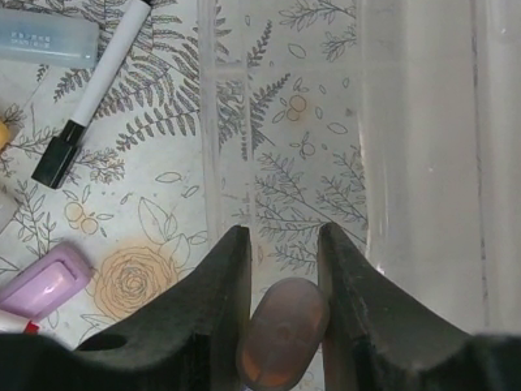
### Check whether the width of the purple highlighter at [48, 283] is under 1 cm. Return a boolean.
False

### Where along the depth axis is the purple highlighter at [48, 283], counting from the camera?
26.3 cm.

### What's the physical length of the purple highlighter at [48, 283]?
4.1 cm.

